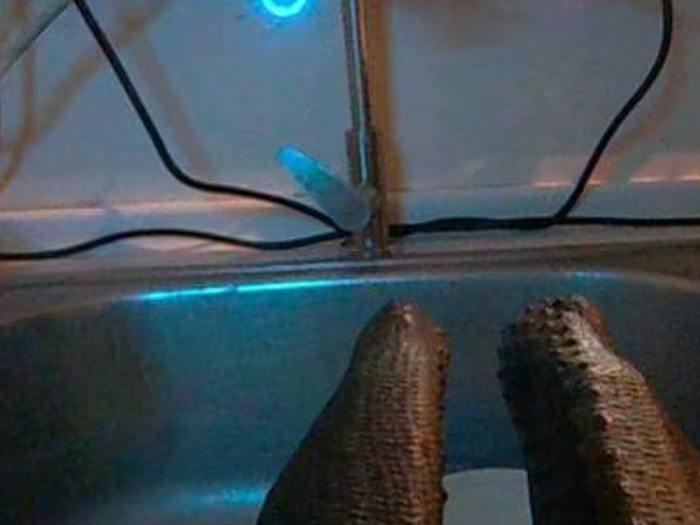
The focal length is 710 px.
Report the depth value at the spot at x=513, y=290.
roughly 45 cm

quick q: the spot at x=286, y=211 farther from cam than the spot at x=344, y=194?
yes

How far off is the spot at x=528, y=16 from the tap pipe @ x=357, y=67?
roughly 13 cm

Find the depth of the tap pipe @ x=357, y=67.
roughly 47 cm

If I'm looking through this camera, how far away is the spot at x=360, y=237?
roughly 50 cm

Can you tell how far the spot at x=278, y=225 is from the camera?
roughly 54 cm

Report the depth value at the spot at x=34, y=320.
roughly 45 cm

what's the real distance the spot at x=286, y=211 to the spot at x=34, y=320
roughly 19 cm

